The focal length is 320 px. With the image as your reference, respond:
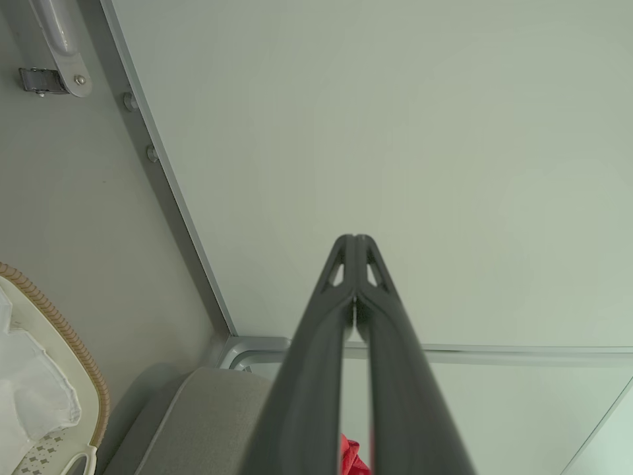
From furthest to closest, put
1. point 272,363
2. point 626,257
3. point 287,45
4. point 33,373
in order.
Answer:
point 272,363
point 626,257
point 287,45
point 33,373

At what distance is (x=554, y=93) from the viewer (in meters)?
0.439

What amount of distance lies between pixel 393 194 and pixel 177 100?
1.409 ft

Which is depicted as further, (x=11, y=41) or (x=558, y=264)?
(x=558, y=264)

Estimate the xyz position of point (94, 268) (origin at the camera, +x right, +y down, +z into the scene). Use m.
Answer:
(-0.383, 0.053, 0.581)

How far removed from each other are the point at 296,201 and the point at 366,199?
0.469 feet

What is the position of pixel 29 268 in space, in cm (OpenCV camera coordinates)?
(-40.9, 4.4, 47.7)

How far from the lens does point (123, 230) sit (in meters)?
0.645

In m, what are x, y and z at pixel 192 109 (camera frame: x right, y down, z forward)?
(-0.219, -0.231, 0.582)

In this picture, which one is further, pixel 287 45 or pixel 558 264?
pixel 558 264

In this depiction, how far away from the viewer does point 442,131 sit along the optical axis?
518 mm

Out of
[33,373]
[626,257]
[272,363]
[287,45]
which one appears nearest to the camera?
[33,373]

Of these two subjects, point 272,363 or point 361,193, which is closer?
point 361,193

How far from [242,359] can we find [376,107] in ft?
2.531

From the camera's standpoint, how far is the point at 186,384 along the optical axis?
69.5 centimetres

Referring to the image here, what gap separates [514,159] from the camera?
51.2 centimetres

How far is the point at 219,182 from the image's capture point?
65.8cm

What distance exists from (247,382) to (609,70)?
2.787 feet

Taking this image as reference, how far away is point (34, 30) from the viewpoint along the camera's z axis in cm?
46.6

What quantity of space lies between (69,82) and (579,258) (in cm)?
92.9

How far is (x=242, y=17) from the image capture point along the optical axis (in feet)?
1.588

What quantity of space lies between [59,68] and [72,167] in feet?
0.523

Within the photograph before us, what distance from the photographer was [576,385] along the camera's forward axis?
84.1cm
